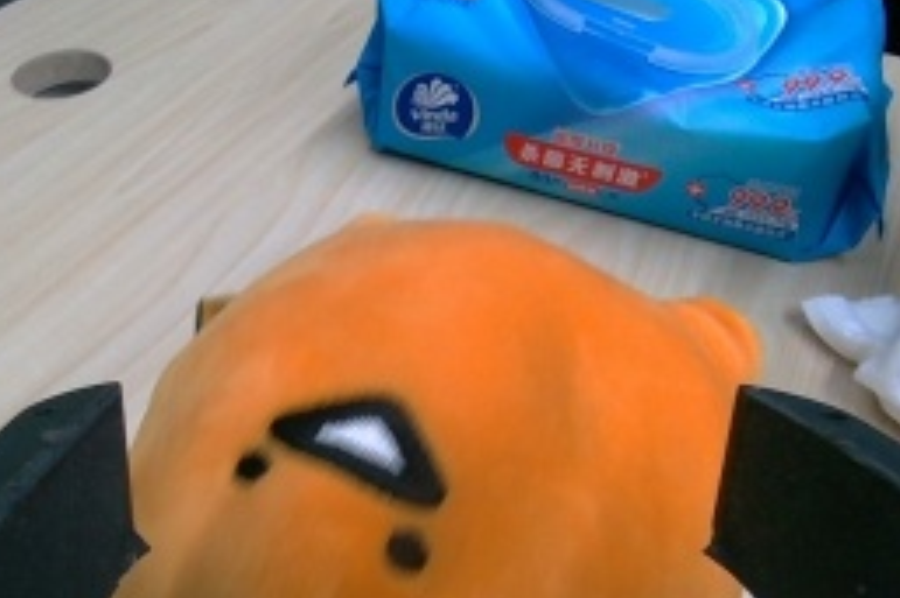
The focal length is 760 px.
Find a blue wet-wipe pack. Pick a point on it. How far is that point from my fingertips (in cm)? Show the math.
Where the fingertips would meet: at (421, 425), depth ≈ 11.4 cm
Blue wet-wipe pack: at (653, 85), depth ≈ 27.4 cm
Forward = object depth - fingertip depth = 27.4 - 11.4 = 16.0 cm
Right of the fingertips ≈ 9.8 cm
Down from the fingertips ≈ -11.3 cm
Straight-line distance = √(forward² + right² + down²) = √(16.0² + 9.8² + (-11.3)²) = 21.9 cm
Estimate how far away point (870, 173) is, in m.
0.268
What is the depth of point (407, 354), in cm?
10.6
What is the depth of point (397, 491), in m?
0.103
